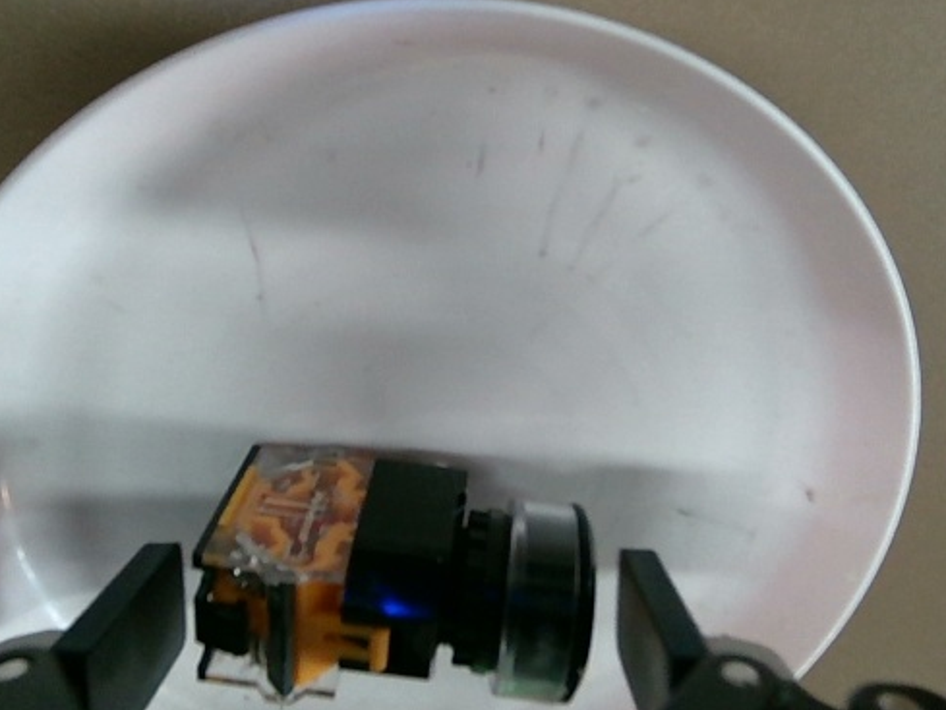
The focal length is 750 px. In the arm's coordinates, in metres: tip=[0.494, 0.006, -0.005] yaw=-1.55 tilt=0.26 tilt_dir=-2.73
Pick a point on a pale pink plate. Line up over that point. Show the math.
Pale pink plate: pixel (416, 215)
Spot straight below the gripper: (407, 565)
Error right in the image ≈ 0.004 m
Error up in the image ≈ 0.079 m
Image right, in the arm's axes = (cos(yaw), sin(yaw)) = (cos(-1.55), sin(-1.55)) = (0.021, -1.000)
Image up, in the arm's axes = (-sin(yaw), cos(yaw)) = (1.000, 0.021)
Move = error right × image right + error up × image up = 0.004 × (0.021, -1.000) + 0.079 × (1.000, 0.021) = (0.079, -0.002) m
Target = tip + move = (0.494, 0.006) + (0.079, -0.002) = (0.573, 0.004) m
Distance to move = √(0.079² + (-0.002)²) = 0.079 m
Lined up already (within 0.02 m)? 0.079 ≥ 0.02, so no
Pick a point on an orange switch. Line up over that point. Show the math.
Orange switch: pixel (358, 571)
Spot straight below the gripper: (407, 565)
Error right in the image ≈ -0.009 m
Error up in the image ≈ 0.027 m
Image right, in the arm's axes = (cos(yaw), sin(yaw)) = (cos(-1.55), sin(-1.55)) = (0.021, -1.000)
Image up, in the arm's axes = (-sin(yaw), cos(yaw)) = (1.000, 0.021)
Move = error right × image right + error up × image up = -0.009 × (0.021, -1.000) + 0.027 × (1.000, 0.021) = (0.027, 0.010) m
Target = tip + move = (0.494, 0.006) + (0.027, 0.010) = (0.521, 0.016) m
Distance to move = √(0.027² + 0.010²) = 0.029 m
Lined up already (within 0.02 m)? 0.029 ≥ 0.02, so no
